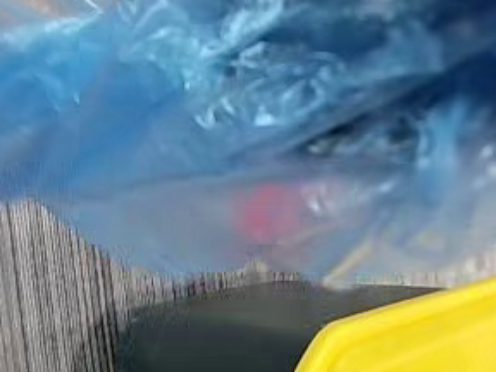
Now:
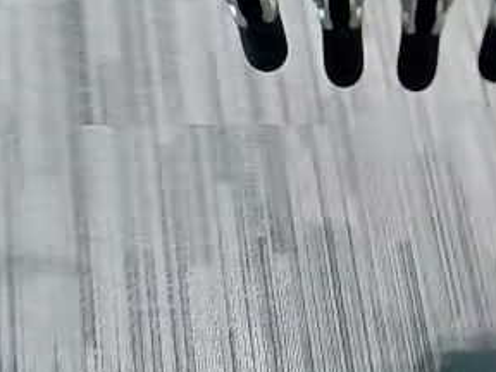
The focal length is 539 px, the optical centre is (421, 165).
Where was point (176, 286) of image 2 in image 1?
out of view
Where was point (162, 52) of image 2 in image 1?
out of view
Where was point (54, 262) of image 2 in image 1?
out of view
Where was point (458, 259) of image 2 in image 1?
hidden
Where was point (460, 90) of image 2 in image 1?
out of view
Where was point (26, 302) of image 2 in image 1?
out of view
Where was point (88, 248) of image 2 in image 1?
out of view
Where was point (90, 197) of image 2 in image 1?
out of view
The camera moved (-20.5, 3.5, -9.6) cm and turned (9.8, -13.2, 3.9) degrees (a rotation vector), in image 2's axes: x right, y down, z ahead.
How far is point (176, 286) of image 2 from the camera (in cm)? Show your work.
Match in image 1: out of view, so can't triangulate
Estimated depth ≈ 60.8 cm
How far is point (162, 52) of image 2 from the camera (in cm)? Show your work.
Match in image 1: out of view, so can't triangulate
Estimated depth ≈ 65.8 cm
